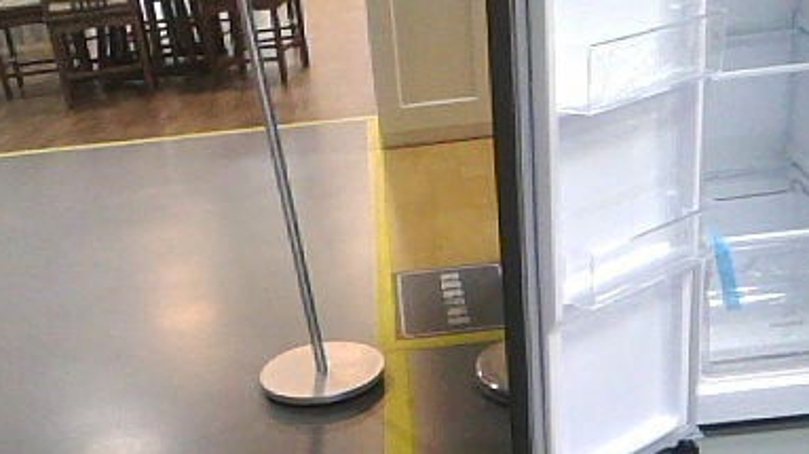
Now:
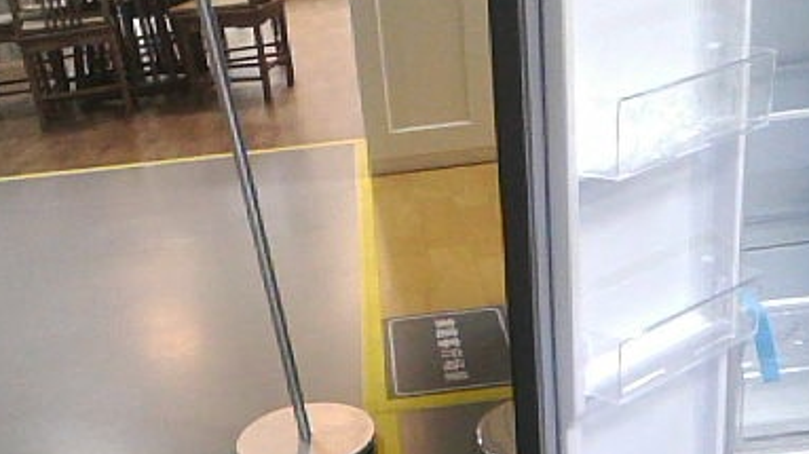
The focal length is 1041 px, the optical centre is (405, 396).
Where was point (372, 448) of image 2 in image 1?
[382, 379]
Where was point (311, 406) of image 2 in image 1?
[328, 344]
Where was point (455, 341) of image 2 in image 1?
[458, 291]
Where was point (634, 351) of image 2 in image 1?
[606, 269]
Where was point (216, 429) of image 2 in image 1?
[241, 364]
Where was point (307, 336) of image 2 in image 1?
[322, 288]
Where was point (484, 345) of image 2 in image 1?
[485, 295]
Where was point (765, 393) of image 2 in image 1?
[728, 321]
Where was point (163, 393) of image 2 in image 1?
[191, 336]
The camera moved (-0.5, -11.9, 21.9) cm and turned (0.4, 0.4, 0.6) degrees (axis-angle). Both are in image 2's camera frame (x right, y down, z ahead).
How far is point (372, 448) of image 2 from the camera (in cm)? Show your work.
Match in image 1: (382, 379)
Lens distortion: small
Without the rotation = (382, 379) rotated by (-0.4, -0.4, -0.6) degrees = (375, 387)
Shift in y = 387 − 448 = -61 px
Pixels from centre = 387 − 396 = -9 px
Depth = (focal length × move down − pixels from centre × move ahead) / shift = (1041 × (-11.9) − (-9) × 21.9) / (-61) = (-12387.9 − (-197.1)) / (-61) = -12190.8 / (-61) = 199.8 cm
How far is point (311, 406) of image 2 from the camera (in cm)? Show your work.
Match in image 1: (328, 344)
Lens distortion: small
Without the rotation = (328, 344) rotated by (-0.4, -0.4, -0.6) degrees = (320, 352)
Shift in y = 352 − 406 = -54 px
Pixels from centre = 352 − 396 = -44 px
Depth = (focal length × move down − pixels from centre × move ahead) / shift = (1041 × (-11.9) − (-44) × 21.9) / (-54) = (-12387.9 − (-963.6)) / (-54) = -11424.3 / (-54) = 211.6 cm
